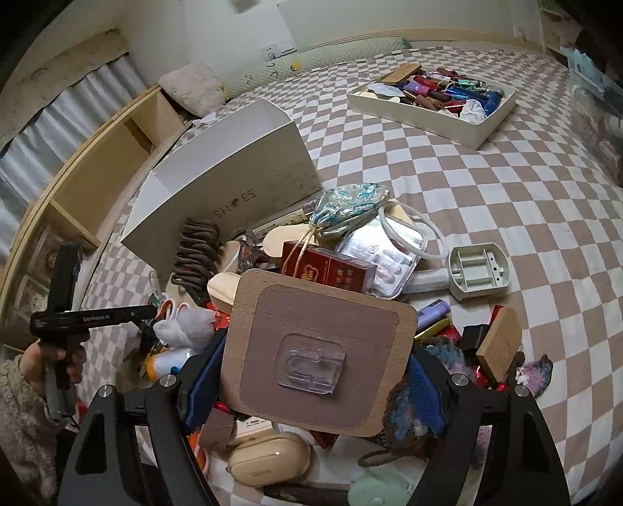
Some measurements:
Input: I'd like the distance from the camera to the surface at (257, 127). (Unit: cm)
Output: Approximately 45.6 cm
Input: Taking depth into account, what's the distance between the surface at (470, 396) and the surface at (257, 127), in cm?
Output: Approximately 56.0 cm
Input: What distance separates the surface at (237, 214) from the surface at (484, 371), in cm?
Output: Approximately 33.9 cm
Input: camera to the surface at (484, 371) distance pls
(Unit: cm)
Output: Approximately 13.6 cm
Input: Please verify whether the lens is less than 2.4 cm from the surface at (470, 396). True or false?
Output: False
Input: Determine whether the surface at (420, 290) is located at a distance greater than 10 cm from the camera. True or false?
Output: True
Input: Give me the direct distance from the surface at (168, 163) to the surface at (420, 290). (Unit: cm)
Output: Approximately 54.8 cm
Input: How far off is the surface at (168, 163) from whoever took this picture, in cm?
Output: Approximately 43.4 cm
